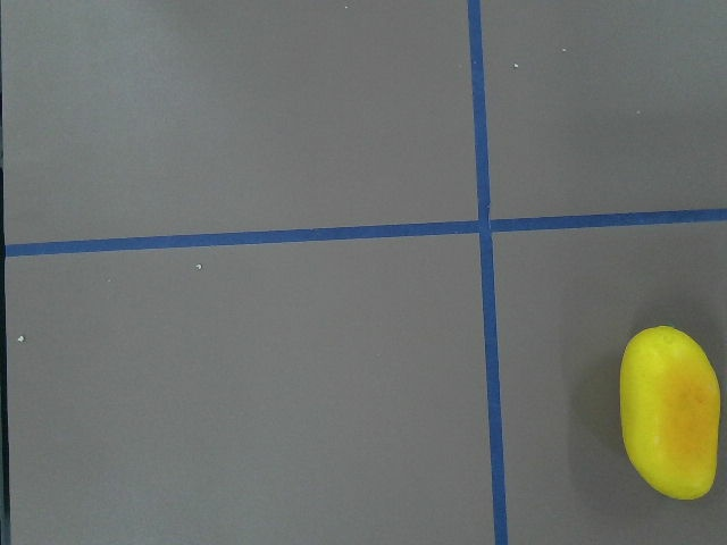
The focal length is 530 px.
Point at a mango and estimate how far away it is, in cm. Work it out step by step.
Position in the image: (670, 411)
Endpoints: (670, 327), (670, 496)
Size in pixels = 496 - 327 = 169 px
True size ≈ 12.0 cm
Depth = focal length × true size / size in pixels = 530 × 12.0 / 169 = 37.6 cm
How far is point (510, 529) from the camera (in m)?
0.412
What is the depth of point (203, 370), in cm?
43.0
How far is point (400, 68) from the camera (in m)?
0.427
